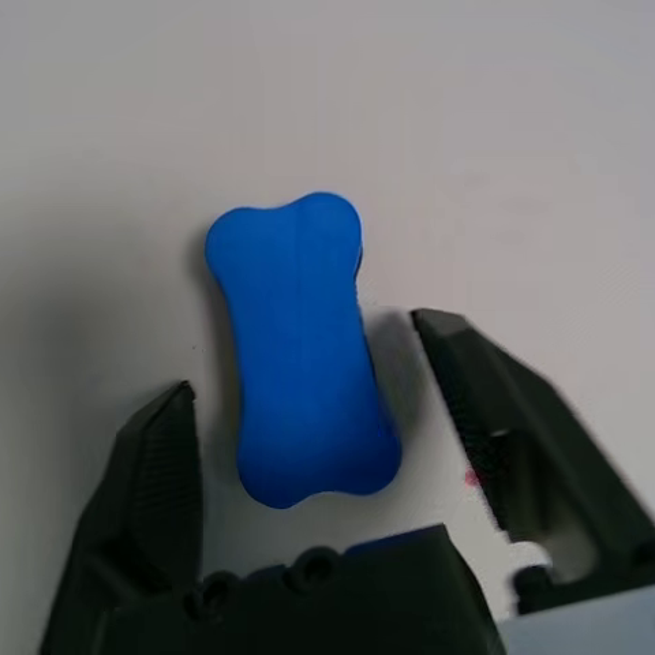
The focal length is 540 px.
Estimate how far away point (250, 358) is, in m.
0.126
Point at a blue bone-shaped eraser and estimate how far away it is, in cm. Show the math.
Position in the image: (299, 355)
Edge pixels: (275, 208), (325, 493)
Apparent size = sqrt((325 - 275)^2 + (493 - 208)^2) = 289 px
Physical size: about 7.3 cm
Distance from the camera = focal length * physical size / apparent size = 540 * 7.3 / 289 = 13.6 cm
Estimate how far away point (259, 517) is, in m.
0.154
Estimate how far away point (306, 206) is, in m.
0.141
